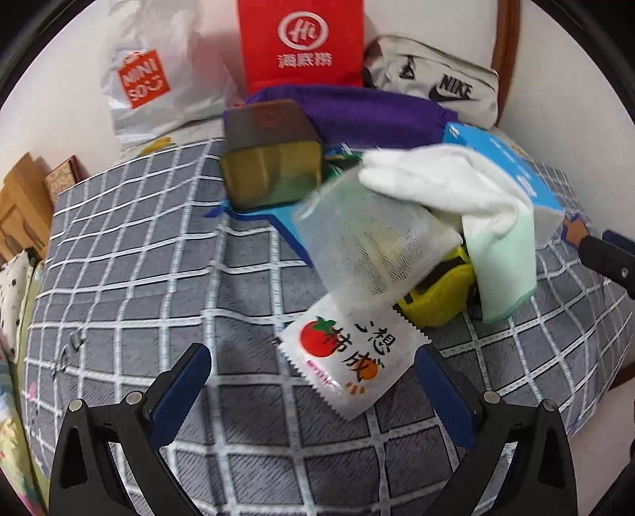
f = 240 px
The grey checked cloth at x=131, y=278 and the dark tin box at x=274, y=159: distance in centimeters? Answer in a sentence.
=> Measured in 3D, the distance from the grey checked cloth at x=131, y=278 to the dark tin box at x=274, y=159 is 14.9 cm.
How far away from the viewer does the dark tin box at x=274, y=159 sit in centimeters? Answer in a sentence.
=> By my estimate, the dark tin box at x=274, y=159 is 16.5 cm from the camera.
Is the camera closer to the grey checked cloth at x=131, y=278 than to the green cuff at x=501, y=272?
=> no
For this image, determine the depth of the spot at x=335, y=253. Report lengths in centimeters. Answer in a sentence.
=> From the lens, the spot at x=335, y=253 is about 14.9 cm away.
Does the spot at x=339, y=72 or the spot at x=184, y=411 sit farther from the camera? Answer in a sentence.
=> Ranking the spot at x=339, y=72 and the spot at x=184, y=411 by depth, the farther comes out as the spot at x=339, y=72.
Compute the depth of the spot at x=423, y=315 in camera coordinates. Report lengths in centimeters. Answer in a sentence.
=> The z-distance from the camera to the spot at x=423, y=315 is 12.6 cm.
How far is the spot at x=353, y=399 from me, looking through this camera in centimeters? Answer in a sentence.
=> Measured from the camera, the spot at x=353, y=399 is 11.2 cm away.
